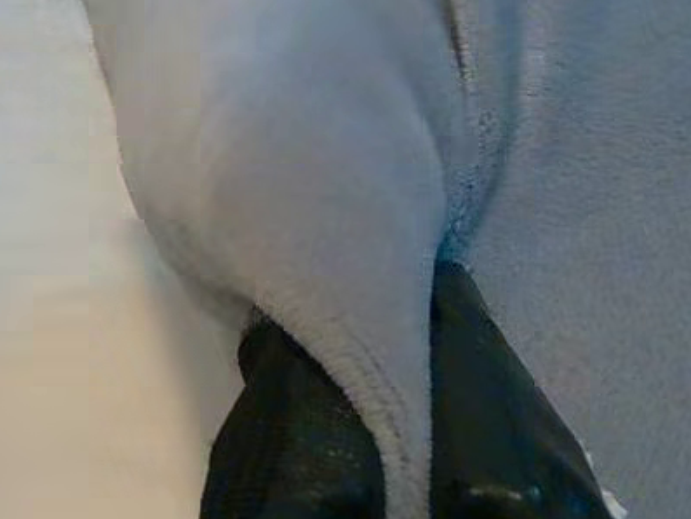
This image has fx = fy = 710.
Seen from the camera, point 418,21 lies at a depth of 10.1 cm.
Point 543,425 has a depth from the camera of 6.1 cm.
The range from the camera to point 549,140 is 10.7 cm.
